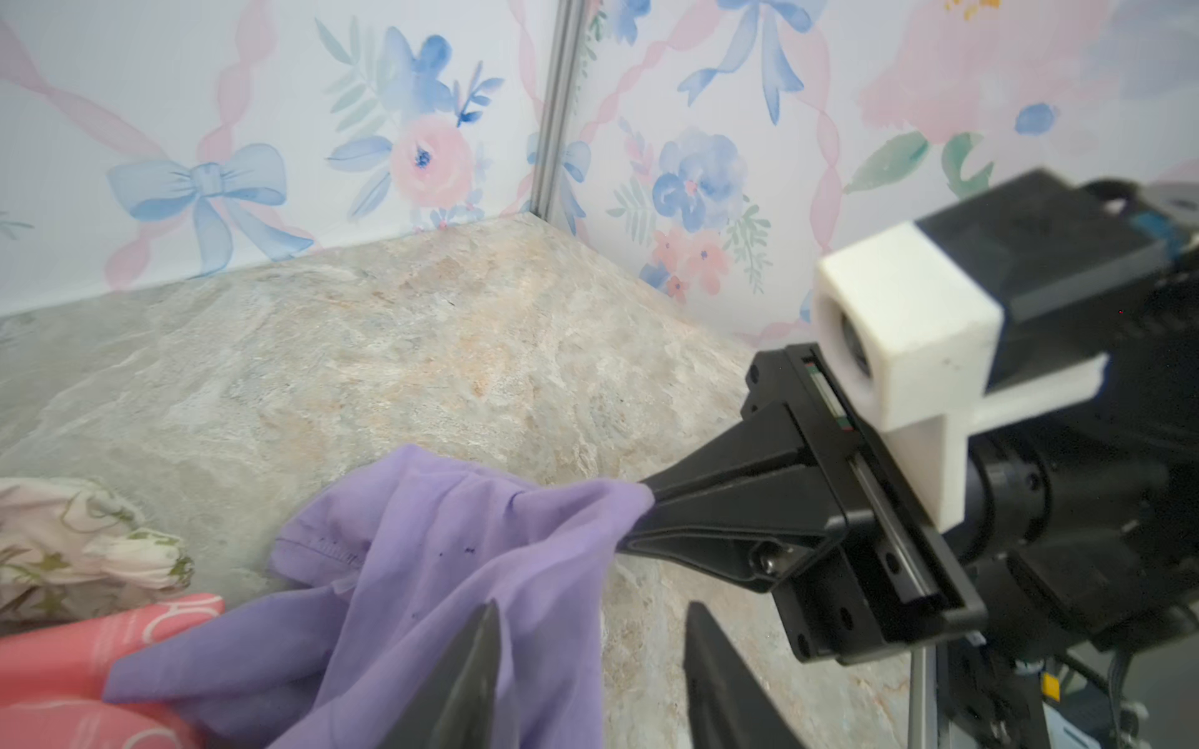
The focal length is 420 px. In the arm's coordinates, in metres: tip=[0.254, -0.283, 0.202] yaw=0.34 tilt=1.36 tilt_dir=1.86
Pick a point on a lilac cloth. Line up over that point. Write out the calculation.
Lilac cloth: pixel (384, 528)
Going straight down, the gripper lands at: (561, 675)
Error right in the picture ~ -0.069 m
Error up in the picture ~ 0.063 m
Picture right, in the arm's axes = (cos(yaw), sin(yaw)) = (cos(0.34), sin(0.34)) = (0.943, 0.333)
Picture up, in the arm's axes = (-sin(yaw), cos(yaw)) = (-0.333, 0.943)
Move = error right * picture right + error up * picture up = -0.069 * (0.943, 0.333) + 0.063 * (-0.333, 0.943) = (-0.086, 0.036) m
Goal = tip + move = (0.254, -0.283) + (-0.086, 0.036) = (0.168, -0.247) m
Length of the move = sqrt((-0.086)**2 + 0.036**2) = 0.093 m
Already lined up (within 0.02 m)? 0.093 >= 0.02, so no
